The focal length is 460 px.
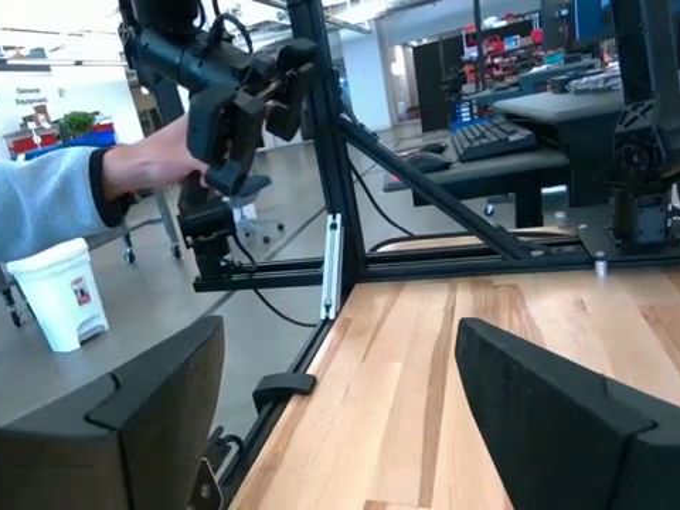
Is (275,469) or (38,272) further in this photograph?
(38,272)

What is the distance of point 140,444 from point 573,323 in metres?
0.499

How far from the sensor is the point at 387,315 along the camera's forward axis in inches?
22.47

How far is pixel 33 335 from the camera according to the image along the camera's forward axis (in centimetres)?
297.9

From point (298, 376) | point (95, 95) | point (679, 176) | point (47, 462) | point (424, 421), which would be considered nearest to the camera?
point (47, 462)

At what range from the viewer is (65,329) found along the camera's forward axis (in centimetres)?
261.8

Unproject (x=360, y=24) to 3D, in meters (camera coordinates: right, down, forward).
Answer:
(0.179, -2.123, 4.273)

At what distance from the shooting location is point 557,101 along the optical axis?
1076 millimetres

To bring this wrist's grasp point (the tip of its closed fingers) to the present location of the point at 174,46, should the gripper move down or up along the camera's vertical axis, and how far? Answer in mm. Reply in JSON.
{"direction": "up", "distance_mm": 201}

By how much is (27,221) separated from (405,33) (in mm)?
4532

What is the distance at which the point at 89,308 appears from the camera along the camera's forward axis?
2744 mm

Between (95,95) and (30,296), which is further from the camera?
(95,95)

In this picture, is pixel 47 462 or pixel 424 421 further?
pixel 424 421

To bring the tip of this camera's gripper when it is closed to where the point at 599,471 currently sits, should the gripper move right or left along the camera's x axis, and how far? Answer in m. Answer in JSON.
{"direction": "right", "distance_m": 0.035}

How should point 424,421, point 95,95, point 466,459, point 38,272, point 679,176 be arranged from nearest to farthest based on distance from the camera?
point 466,459, point 424,421, point 679,176, point 38,272, point 95,95

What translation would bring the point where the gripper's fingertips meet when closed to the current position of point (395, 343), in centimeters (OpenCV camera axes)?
(5.9, 7.7, 39.7)

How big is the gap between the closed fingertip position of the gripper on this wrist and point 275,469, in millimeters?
291

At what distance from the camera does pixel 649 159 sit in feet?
1.716

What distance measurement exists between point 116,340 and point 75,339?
27.2 cm

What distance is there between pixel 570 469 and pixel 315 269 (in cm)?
64.3

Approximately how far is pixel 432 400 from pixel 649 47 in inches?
16.85

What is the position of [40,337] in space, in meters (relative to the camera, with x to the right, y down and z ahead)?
(-2.016, 0.558, 2.905)

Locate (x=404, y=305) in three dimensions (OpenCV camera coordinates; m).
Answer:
(0.079, 0.063, 0.589)

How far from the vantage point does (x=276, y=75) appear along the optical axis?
395mm

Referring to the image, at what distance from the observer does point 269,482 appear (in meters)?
0.345

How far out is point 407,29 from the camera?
432.3 cm

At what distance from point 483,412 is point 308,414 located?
34.3 cm
